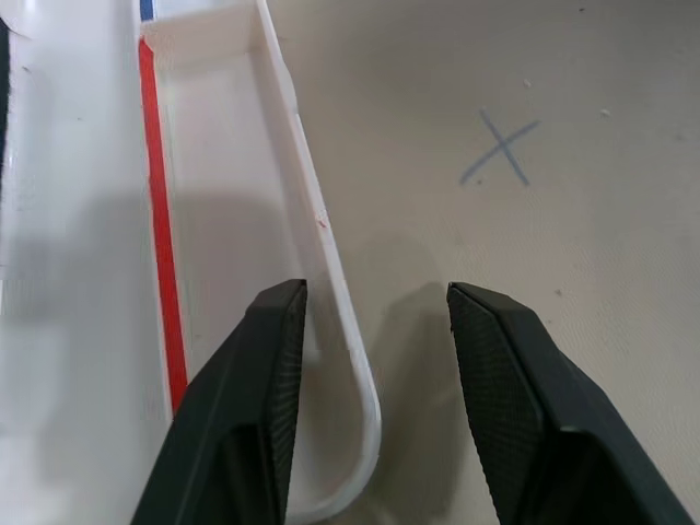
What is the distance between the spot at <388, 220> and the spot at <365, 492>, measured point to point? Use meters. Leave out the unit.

0.06

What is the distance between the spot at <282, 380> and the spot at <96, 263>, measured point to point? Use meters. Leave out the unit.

0.08

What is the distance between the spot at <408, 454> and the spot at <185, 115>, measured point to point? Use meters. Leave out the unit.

0.12

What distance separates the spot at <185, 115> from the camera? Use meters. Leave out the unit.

0.14

